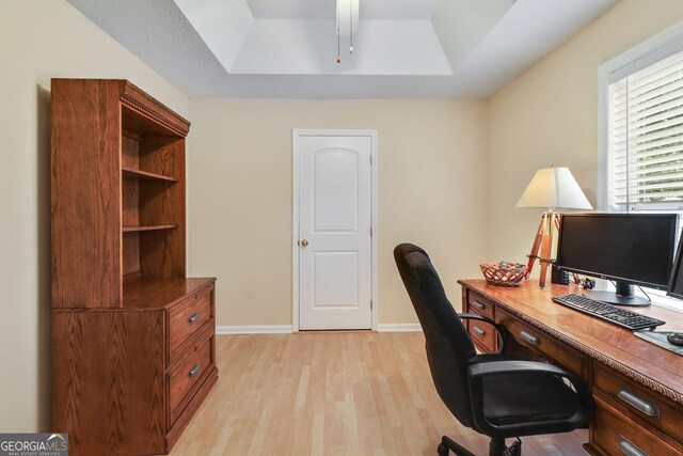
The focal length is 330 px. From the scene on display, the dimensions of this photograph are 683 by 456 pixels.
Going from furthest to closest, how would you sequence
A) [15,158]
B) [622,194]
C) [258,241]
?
1. [258,241]
2. [622,194]
3. [15,158]

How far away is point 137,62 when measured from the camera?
8.23ft

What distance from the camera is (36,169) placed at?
66.0 inches

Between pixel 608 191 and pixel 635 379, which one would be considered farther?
pixel 608 191

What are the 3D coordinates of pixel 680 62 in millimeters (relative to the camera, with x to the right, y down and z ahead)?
(1610, -786, 1570)

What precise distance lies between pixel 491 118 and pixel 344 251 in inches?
81.3

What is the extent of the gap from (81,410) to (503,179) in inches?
140

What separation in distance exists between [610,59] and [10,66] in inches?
124

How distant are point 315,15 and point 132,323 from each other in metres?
2.54

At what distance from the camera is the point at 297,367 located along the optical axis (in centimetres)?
270

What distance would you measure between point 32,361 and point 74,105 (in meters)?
1.29

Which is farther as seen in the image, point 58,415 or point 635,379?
point 58,415

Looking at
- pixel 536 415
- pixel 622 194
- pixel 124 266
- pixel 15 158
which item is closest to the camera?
pixel 536 415

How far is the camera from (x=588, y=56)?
2107 millimetres

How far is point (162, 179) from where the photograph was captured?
2.39m

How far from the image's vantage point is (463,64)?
2646 millimetres

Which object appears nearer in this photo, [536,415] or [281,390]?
[536,415]

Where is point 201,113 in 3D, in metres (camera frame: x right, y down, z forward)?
(-1.43, -1.16, 3.37)

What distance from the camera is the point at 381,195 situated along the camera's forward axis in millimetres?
3467

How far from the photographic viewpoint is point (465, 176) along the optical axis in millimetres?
3498

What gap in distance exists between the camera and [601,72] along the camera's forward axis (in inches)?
78.9

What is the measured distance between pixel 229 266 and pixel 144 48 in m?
2.00

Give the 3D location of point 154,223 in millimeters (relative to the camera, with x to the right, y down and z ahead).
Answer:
(-1412, -32, 2492)
